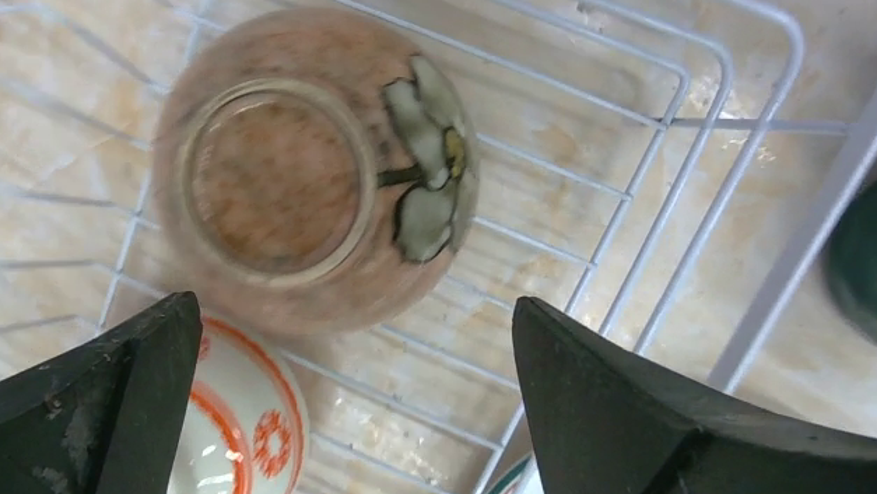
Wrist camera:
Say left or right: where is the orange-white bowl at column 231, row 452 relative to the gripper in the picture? left
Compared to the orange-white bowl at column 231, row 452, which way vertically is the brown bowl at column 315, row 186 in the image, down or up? up
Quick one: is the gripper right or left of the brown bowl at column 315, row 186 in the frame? right
